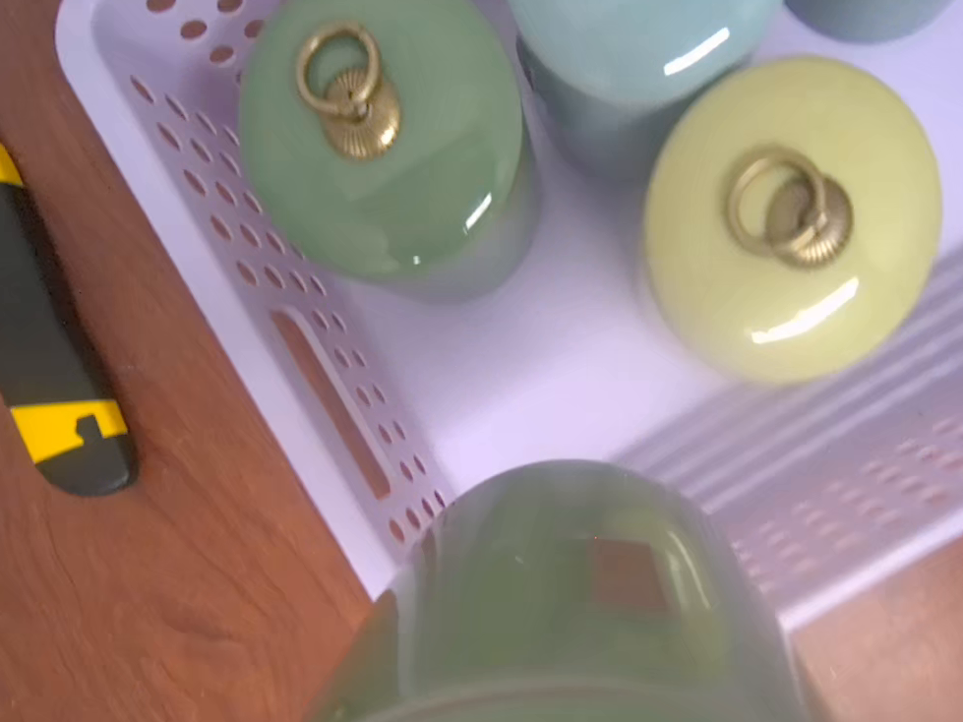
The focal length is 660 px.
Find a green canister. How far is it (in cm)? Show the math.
Position in the image: (386, 151)
Edges: (246, 165), (521, 110)
Size in pixels = sqrt((521 - 246)^2 + (165 - 110)^2) = 280 px
True size ≈ 7.9 cm
Depth = focal length * true size / size in pixels = 660 * 7.9 / 280 = 18.6 cm
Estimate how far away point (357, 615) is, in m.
0.29
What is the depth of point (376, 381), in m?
0.26
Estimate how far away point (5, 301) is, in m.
0.27
